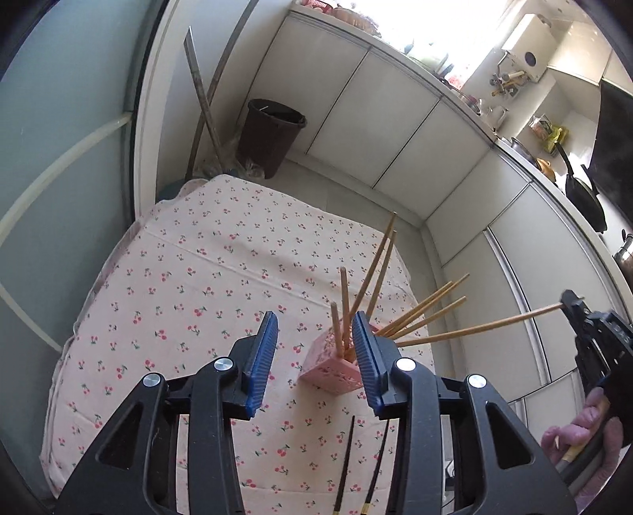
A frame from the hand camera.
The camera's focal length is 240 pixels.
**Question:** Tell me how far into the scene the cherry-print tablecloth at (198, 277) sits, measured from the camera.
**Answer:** Roughly 33.8 cm.

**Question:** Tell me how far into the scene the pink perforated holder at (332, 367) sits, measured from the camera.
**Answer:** Roughly 26.6 cm.

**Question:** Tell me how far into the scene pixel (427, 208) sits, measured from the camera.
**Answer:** Roughly 133.1 cm.

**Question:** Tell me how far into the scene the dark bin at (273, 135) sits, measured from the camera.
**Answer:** Roughly 84.4 cm.

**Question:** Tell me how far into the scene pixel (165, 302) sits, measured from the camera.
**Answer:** Roughly 28.9 cm.

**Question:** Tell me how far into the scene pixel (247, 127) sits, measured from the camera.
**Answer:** Roughly 86.4 cm.

